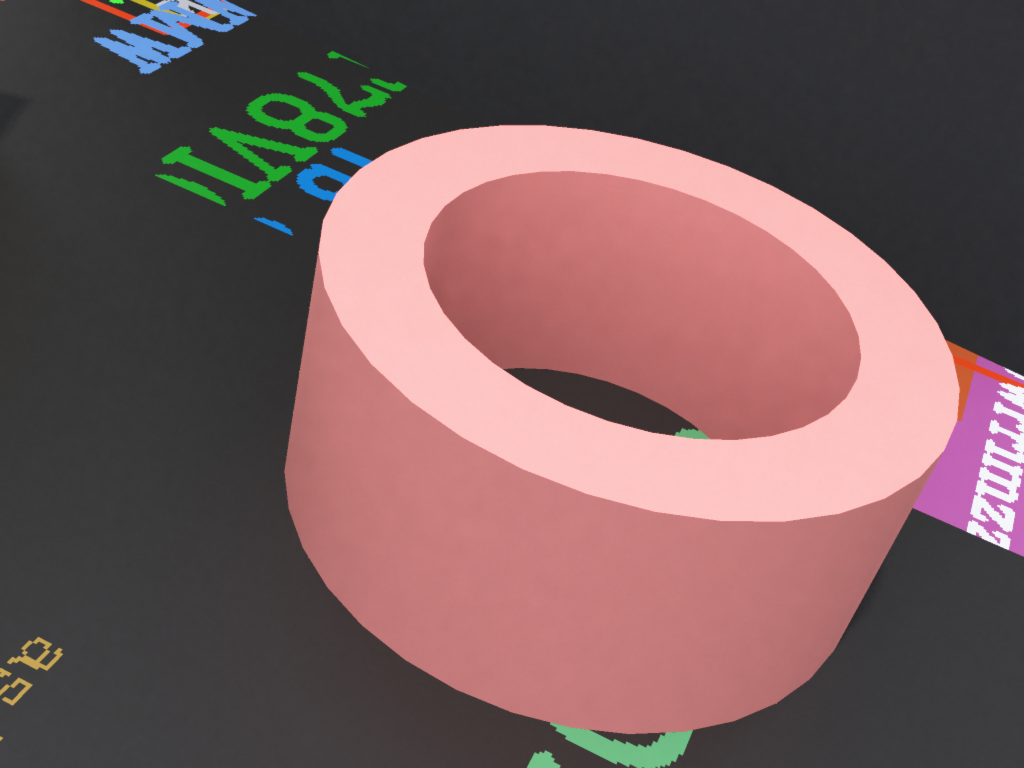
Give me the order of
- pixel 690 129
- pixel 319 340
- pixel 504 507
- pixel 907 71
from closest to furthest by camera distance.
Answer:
1. pixel 504 507
2. pixel 319 340
3. pixel 907 71
4. pixel 690 129

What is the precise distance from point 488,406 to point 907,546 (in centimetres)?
11.2

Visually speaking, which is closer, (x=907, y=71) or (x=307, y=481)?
(x=307, y=481)

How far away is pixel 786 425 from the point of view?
0.848 feet

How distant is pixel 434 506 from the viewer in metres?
0.199

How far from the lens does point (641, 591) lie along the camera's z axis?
0.196 metres

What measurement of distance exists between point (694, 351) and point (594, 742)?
9.2cm

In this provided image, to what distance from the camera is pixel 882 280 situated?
250 mm

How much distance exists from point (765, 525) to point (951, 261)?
0.157 metres

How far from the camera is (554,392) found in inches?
11.09

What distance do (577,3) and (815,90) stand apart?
0.210 ft

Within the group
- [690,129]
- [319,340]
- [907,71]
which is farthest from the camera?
[690,129]

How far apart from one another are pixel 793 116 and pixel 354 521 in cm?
16.8

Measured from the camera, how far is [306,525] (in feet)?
0.752

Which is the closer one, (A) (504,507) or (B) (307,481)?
(A) (504,507)

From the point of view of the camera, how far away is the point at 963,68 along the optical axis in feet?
0.986

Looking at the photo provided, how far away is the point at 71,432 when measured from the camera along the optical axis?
0.794 feet

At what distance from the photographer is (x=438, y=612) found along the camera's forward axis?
209 millimetres

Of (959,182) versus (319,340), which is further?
(959,182)

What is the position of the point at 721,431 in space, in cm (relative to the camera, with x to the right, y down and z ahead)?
(4.3, 1.0, 27.8)

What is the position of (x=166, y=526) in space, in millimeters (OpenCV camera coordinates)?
(-58, 24, 229)

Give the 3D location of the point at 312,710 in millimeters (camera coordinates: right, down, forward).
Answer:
(-30, 50, 207)

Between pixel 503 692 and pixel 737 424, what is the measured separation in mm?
87
